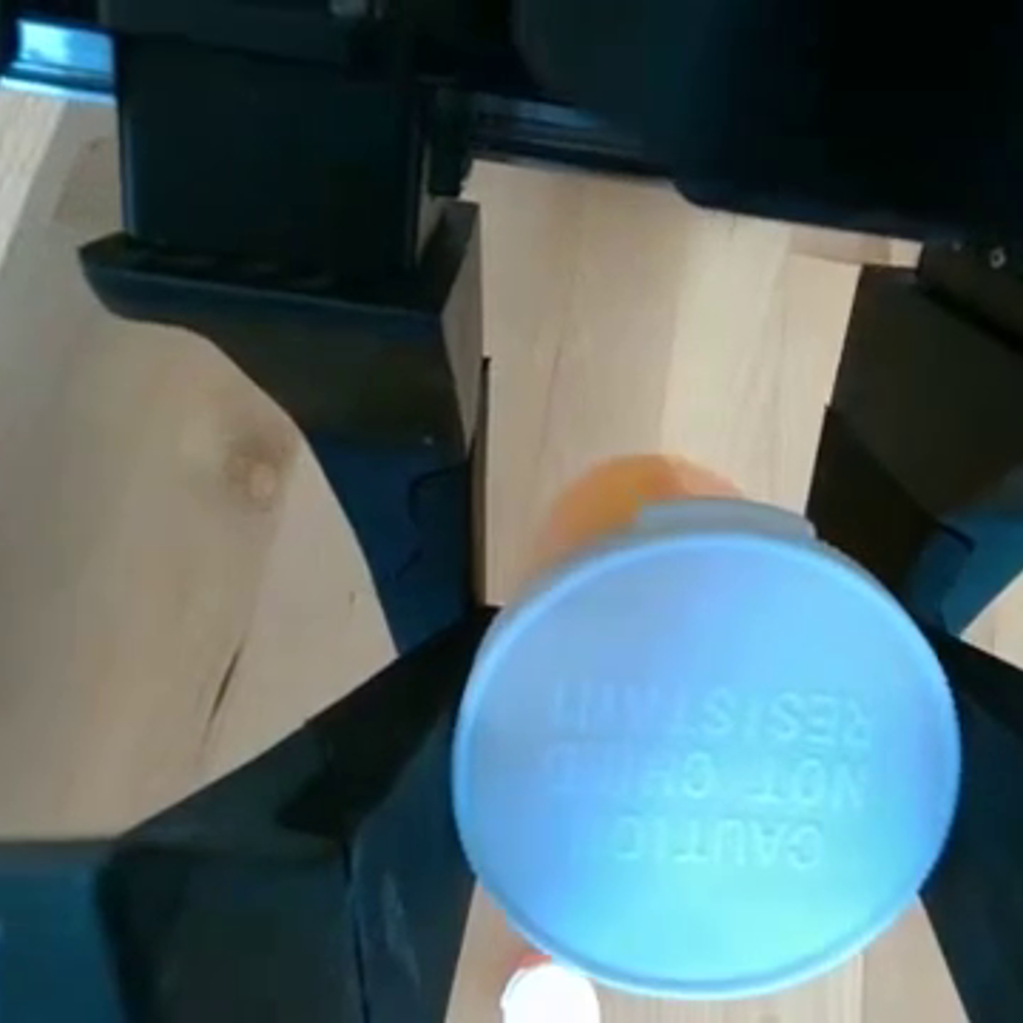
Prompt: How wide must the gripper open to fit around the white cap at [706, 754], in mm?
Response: Probably around 47 millimeters.

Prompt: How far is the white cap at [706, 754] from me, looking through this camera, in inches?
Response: The depth is 3.4 inches.

